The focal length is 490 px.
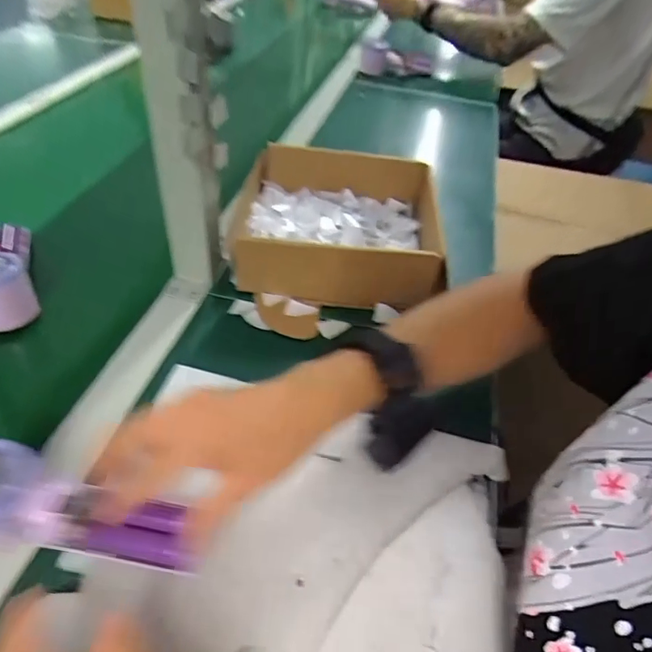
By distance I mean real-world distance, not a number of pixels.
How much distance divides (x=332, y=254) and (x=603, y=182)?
63.3 centimetres

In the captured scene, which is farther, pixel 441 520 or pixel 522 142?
pixel 522 142

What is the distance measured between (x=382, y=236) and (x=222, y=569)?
405mm

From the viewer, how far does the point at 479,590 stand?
30.3 cm

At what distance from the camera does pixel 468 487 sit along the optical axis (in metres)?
0.36

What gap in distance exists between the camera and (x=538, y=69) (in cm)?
129.1

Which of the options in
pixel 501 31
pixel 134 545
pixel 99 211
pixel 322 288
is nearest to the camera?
pixel 134 545

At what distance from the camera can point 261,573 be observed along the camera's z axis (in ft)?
1.01

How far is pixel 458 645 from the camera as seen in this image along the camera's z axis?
0.926 feet

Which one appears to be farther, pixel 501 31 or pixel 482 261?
pixel 501 31

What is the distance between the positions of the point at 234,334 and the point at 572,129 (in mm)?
1042

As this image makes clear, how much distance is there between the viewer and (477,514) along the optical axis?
345mm

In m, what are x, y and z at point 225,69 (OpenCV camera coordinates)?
(-0.246, -0.618, 1.221)

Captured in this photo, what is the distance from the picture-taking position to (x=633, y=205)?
2.738 ft

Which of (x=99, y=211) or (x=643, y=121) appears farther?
(x=643, y=121)

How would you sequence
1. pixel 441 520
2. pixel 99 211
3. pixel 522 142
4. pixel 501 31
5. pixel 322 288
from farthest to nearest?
pixel 522 142, pixel 501 31, pixel 99 211, pixel 322 288, pixel 441 520

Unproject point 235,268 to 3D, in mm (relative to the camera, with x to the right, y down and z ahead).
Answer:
(-91, -56, 492)

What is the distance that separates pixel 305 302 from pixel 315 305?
1.1 cm

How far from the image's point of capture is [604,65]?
1111mm

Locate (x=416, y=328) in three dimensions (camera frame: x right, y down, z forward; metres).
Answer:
(0.065, 0.002, 0.360)

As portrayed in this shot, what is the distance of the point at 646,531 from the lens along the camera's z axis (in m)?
0.23

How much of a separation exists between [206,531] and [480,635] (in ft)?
0.59

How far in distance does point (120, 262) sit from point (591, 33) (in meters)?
1.04
